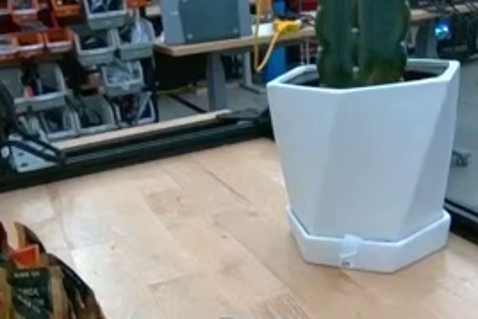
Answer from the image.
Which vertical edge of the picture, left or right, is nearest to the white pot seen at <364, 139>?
right

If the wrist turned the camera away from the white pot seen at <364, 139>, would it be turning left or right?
left

